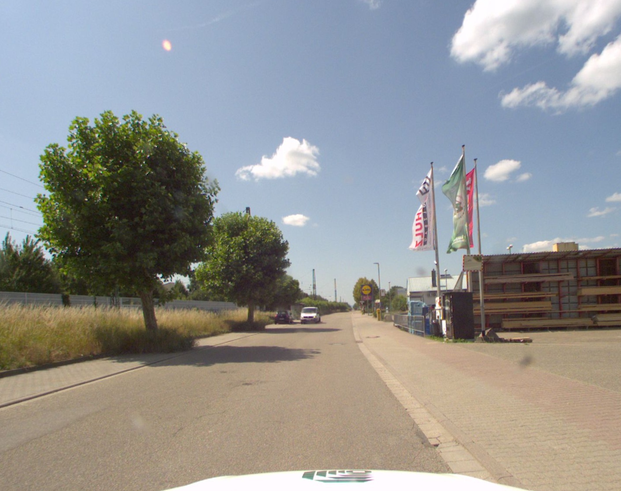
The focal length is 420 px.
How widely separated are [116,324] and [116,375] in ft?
29.0

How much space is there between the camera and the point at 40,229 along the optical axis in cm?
1491

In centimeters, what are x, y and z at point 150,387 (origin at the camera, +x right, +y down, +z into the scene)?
(-333, 293, 867)

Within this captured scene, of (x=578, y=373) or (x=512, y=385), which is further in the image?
(x=578, y=373)

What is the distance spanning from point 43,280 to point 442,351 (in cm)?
4082

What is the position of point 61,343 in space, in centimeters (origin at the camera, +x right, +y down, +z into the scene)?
(-799, 313, 1375)

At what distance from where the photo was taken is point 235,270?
32.1 metres

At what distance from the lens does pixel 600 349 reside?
11816 mm

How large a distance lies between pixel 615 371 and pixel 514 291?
26755 millimetres

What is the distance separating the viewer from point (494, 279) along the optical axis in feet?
105

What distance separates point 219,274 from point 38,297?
18792 mm

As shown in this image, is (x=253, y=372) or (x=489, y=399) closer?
(x=489, y=399)

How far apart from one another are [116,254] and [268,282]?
21821 mm

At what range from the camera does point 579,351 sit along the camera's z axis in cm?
1166

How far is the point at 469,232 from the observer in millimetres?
19690

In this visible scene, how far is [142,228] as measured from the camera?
16.1 m

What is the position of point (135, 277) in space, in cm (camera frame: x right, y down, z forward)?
(-628, 119, 1562)

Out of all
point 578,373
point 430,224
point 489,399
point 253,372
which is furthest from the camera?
point 430,224

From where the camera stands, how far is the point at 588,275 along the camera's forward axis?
3221cm

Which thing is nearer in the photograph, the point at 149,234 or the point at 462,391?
the point at 462,391

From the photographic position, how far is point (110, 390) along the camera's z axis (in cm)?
852

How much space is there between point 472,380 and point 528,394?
1635mm

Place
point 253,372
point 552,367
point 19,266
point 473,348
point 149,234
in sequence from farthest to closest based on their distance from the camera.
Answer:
point 19,266 > point 149,234 > point 473,348 > point 253,372 > point 552,367
